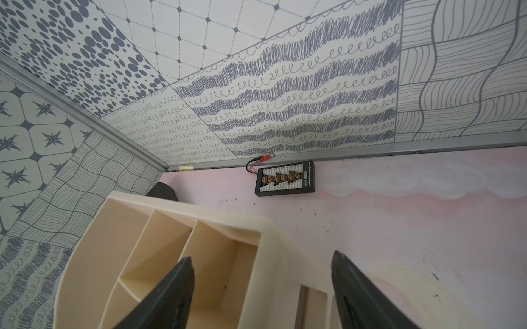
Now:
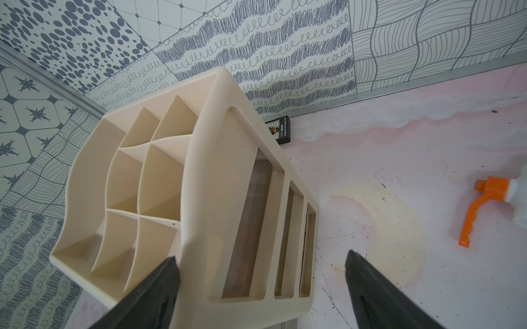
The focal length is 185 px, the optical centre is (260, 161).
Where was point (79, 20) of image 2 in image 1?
[97, 54]
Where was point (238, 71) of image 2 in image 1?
[260, 111]
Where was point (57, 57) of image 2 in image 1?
[75, 85]
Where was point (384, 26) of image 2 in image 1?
[440, 81]
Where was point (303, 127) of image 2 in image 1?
[330, 177]
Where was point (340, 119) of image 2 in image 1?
[375, 174]
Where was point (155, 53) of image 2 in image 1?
[173, 88]
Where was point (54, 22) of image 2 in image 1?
[73, 54]
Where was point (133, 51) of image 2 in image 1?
[151, 84]
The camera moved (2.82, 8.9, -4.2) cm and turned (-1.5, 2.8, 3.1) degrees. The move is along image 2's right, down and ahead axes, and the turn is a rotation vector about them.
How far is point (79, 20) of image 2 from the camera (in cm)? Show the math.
Match in image 1: (97, 54)
Lens distortion: small, but non-square pixels can throw off triangulation
Depth by eye: about 40.3 cm
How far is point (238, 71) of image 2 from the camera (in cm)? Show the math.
Match in image 1: (260, 111)
Lens distortion: small, but non-square pixels can throw off triangulation
Depth by eye: about 43.9 cm
